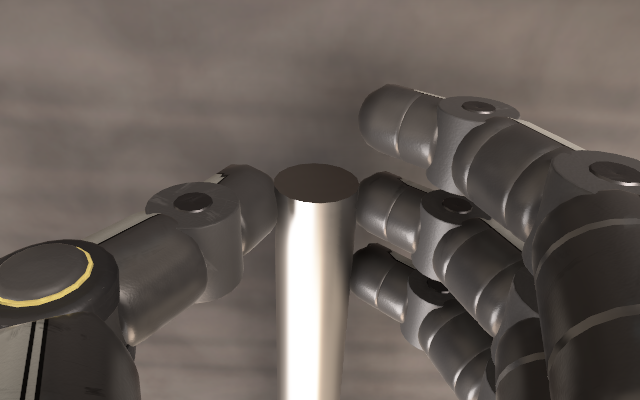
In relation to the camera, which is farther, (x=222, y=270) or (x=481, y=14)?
(x=481, y=14)

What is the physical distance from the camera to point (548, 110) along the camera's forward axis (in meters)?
0.179

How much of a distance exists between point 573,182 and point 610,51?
0.372ft

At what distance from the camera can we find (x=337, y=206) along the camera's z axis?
141 millimetres

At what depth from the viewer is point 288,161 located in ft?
0.616

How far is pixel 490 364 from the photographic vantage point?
0.124 metres

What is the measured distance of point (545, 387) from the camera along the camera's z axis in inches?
3.28

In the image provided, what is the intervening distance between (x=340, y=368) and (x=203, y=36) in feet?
0.450

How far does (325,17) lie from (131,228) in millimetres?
97

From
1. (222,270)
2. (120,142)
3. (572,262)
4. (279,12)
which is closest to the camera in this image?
(572,262)

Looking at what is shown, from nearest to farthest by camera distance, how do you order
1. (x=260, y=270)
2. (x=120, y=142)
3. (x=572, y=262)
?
(x=572, y=262)
(x=120, y=142)
(x=260, y=270)

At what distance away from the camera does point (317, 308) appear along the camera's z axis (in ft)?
0.526

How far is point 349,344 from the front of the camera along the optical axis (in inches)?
9.49

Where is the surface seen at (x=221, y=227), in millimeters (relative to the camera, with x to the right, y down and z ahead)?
(-26, 7, 122)

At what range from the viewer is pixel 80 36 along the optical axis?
0.162 meters

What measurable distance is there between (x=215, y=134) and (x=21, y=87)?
0.072 m

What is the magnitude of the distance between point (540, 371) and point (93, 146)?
0.172 m

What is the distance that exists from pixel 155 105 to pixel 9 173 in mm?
70

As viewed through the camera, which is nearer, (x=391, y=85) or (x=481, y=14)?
(x=391, y=85)

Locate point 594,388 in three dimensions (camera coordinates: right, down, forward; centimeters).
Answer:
(3.1, 2.1, 5.3)

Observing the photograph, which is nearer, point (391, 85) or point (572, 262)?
point (572, 262)

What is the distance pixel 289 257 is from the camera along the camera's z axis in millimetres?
152

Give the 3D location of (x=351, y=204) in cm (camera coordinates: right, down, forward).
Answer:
(1.0, 0.1, 14.6)
